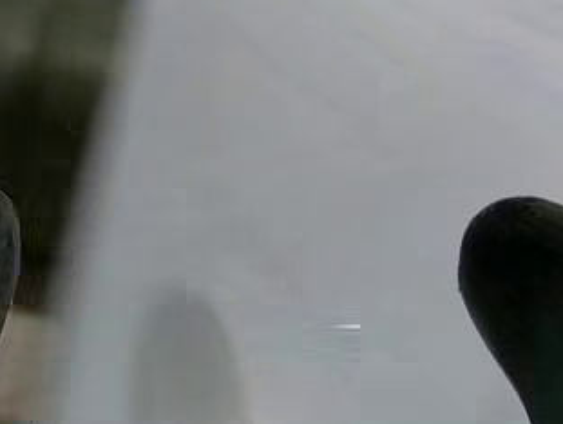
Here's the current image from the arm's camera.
Operator: Pixel (236, 414) is how far from the camera, in centimetres? Round it.
Robot: The estimated depth of pixel (236, 414) from the camera is 16 cm.
Operator: Work out how far pixel (306, 102) is from the camera's viewpoint. Answer in centimetres. Round it.
Robot: Pixel (306, 102) has a depth from the camera of 32 cm.
Operator: Distance from camera: which is greater, pixel (229, 319) or pixel (531, 209)?
Robot: When pixel (229, 319) and pixel (531, 209) are compared by camera distance, the farther is pixel (229, 319).
Operator: How big is the depth gap between pixel (209, 104) and pixel (75, 270), in centimetres? Round it.
Robot: From the viewpoint, pixel (209, 104) is farther than pixel (75, 270) by approximately 11 cm.
Operator: How far from the camera would you say pixel (245, 308) is, in centimetres? Round it.
Robot: The estimated depth of pixel (245, 308) from the camera is 19 cm.
Operator: Tell me the distance between pixel (306, 102) and pixel (229, 319). Answer in centimetres. Round it.
Robot: The estimated distance from pixel (229, 319) to pixel (306, 102) is 16 cm.
